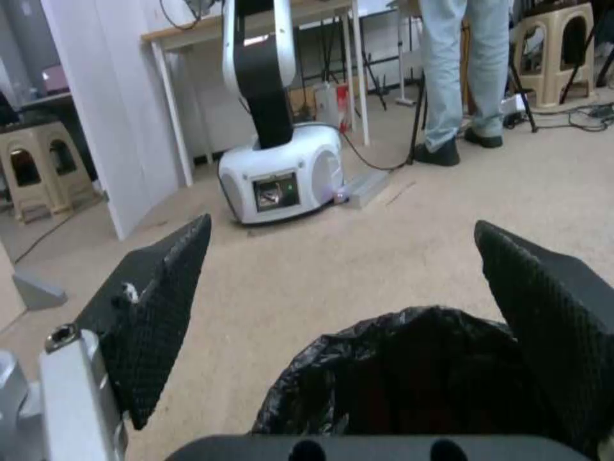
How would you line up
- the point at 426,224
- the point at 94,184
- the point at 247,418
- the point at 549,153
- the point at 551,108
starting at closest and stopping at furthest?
the point at 247,418
the point at 426,224
the point at 549,153
the point at 551,108
the point at 94,184

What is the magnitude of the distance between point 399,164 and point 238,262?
0.847m

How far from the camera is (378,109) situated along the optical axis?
2672mm

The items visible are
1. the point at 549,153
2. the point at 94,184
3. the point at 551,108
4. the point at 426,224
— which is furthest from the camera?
the point at 94,184

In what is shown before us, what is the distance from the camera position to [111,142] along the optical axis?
4.634 ft

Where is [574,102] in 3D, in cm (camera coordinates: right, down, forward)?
(145.6, -52.7, 166.2)

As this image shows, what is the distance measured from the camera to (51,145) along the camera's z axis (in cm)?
201.4

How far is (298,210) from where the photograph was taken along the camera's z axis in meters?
1.158

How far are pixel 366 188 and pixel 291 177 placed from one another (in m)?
0.291

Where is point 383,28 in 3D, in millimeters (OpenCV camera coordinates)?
(797, -1556, 3147)

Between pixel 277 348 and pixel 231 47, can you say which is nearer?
pixel 277 348

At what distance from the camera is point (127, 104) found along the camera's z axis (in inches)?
61.11

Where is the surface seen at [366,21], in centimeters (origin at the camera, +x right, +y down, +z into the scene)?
(63.8, -163.6, 320.0)

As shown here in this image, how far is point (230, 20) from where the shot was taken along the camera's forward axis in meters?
1.103

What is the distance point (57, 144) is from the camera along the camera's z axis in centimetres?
207.6

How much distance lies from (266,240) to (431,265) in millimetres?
558

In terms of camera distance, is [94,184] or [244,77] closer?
[244,77]

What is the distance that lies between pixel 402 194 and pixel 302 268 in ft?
1.634

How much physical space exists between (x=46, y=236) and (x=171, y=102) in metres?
0.896

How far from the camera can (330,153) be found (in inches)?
46.06

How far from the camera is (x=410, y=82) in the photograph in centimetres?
314.8

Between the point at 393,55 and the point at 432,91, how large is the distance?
2.145m

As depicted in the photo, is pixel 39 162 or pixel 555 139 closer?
pixel 555 139
